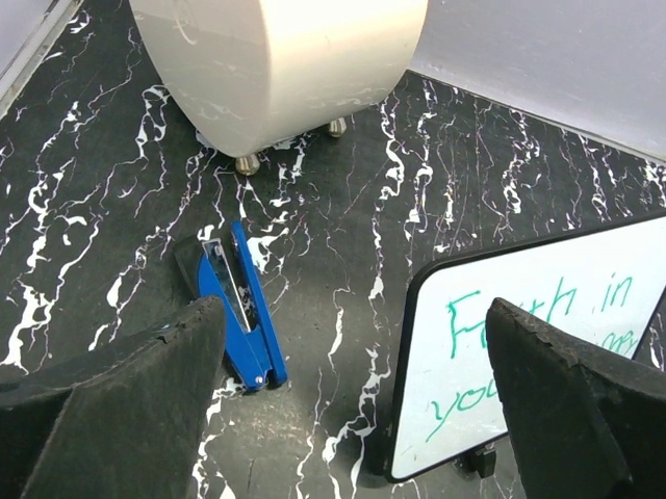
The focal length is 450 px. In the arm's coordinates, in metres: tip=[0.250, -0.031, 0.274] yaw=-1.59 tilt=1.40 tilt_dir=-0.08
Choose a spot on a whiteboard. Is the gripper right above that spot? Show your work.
Whiteboard: pixel (585, 278)
Going straight down, the gripper lands at: (249, 423)
Offset right in the image ≈ 0.222 m
Offset up in the image ≈ 0.095 m
Image right, in the arm's axes = (cos(yaw), sin(yaw)) = (cos(-1.59), sin(-1.59)) = (-0.019, -1.000)
Image up, in the arm's axes = (-sin(yaw), cos(yaw)) = (1.000, -0.019)
Move = offset right · image right + offset up · image up = 0.222 · (-0.019, -1.000) + 0.095 · (1.000, -0.019) = (0.091, -0.224) m
Goal = tip + move = (0.250, -0.031) + (0.091, -0.224) = (0.341, -0.255) m
Distance to move = √(0.091² + (-0.224)²) = 0.242 m
Lined up (within 0.02 m)? 0.242 ≥ 0.02, so no
